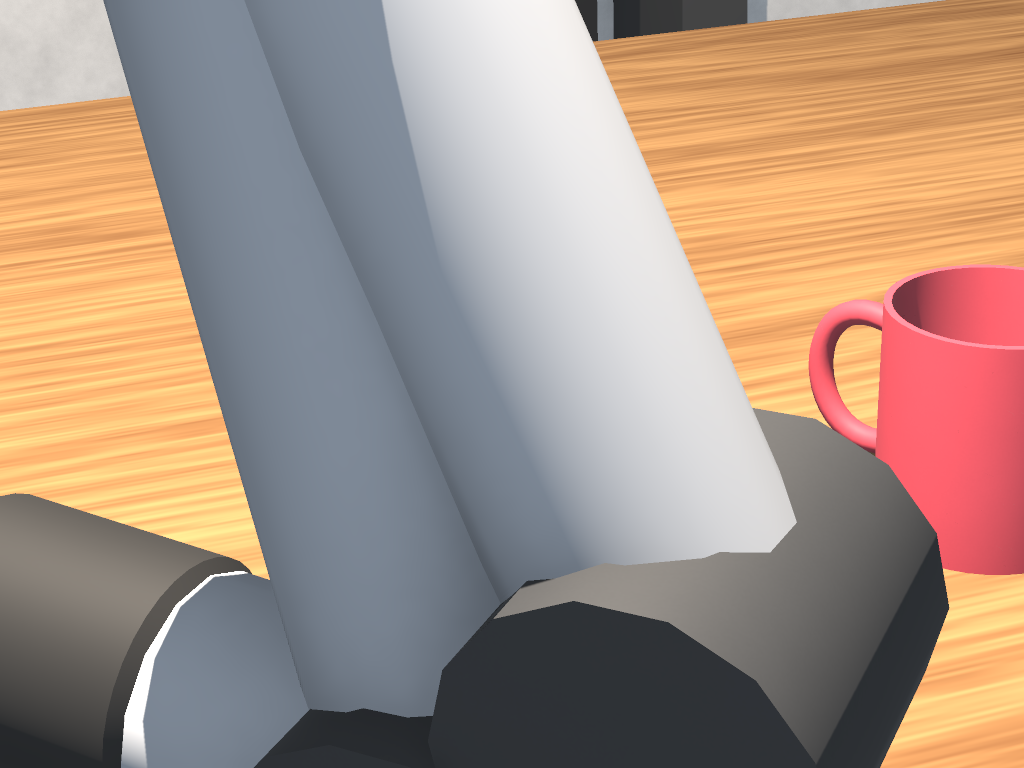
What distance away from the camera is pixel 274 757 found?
0.35 metres

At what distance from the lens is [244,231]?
0.32 metres

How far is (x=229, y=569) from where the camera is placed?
0.42 meters

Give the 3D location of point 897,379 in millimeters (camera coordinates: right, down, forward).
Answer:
(142, -2, 678)

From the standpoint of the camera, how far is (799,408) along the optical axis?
81.8 cm

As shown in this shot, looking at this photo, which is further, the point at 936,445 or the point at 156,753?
the point at 936,445

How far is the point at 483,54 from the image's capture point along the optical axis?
302 mm

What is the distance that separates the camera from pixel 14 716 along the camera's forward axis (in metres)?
0.40

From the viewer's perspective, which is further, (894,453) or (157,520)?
(157,520)

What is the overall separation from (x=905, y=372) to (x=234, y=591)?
0.34 metres

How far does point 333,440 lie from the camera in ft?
1.09

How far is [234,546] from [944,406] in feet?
0.91

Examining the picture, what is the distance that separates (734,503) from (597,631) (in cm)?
3.6

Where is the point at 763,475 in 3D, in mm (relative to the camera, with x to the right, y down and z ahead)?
(46, 17, 333)

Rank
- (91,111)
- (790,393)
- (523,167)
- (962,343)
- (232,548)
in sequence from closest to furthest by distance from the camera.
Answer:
(523,167) → (962,343) → (232,548) → (790,393) → (91,111)

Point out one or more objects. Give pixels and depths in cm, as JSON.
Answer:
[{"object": "mug", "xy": [945, 404], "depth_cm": 66.3}]

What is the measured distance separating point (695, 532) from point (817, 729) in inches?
1.56

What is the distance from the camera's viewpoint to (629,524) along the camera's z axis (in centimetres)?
31.8
